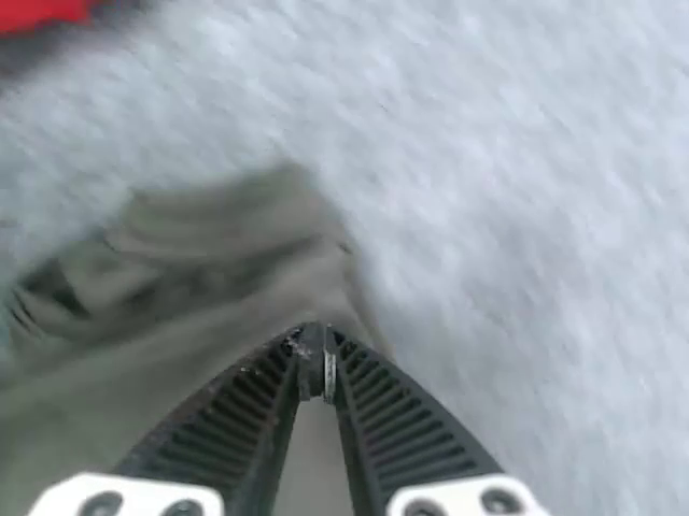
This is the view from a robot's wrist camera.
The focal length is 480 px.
depth of the rumpled olive fabric near x=163, y=248
Report lengths in cm. Leave out the unit.
15.9

Which of pixel x=635, y=97 and pixel x=182, y=220 is the camera farther from?
pixel x=635, y=97

How far is pixel x=635, y=97 located from the rumpled olive fabric near x=163, y=248, in cm? Leave out the unit.
19.7

in the picture how much farther away pixel x=100, y=272 is than pixel x=227, y=463
Report lengths in cm. Leave out the unit.
7.3

Less than 40cm between the lens and pixel x=334, y=473? Reply YES or NO.
YES

Pixel x=334, y=473 to pixel x=2, y=159, how far, in cm? Leave out the unit.
15.2

So how far away from us is pixel x=2, y=159 in this picture, in cm? Leave out the unit.
15.3

What depth would a depth sensor at the camera report for pixel x=376, y=123, in cm? Leave out the unit.
17.9

